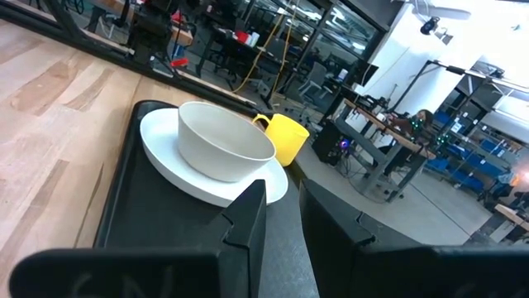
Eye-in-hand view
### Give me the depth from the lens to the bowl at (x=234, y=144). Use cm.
50

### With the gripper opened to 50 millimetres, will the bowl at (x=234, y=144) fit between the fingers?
no

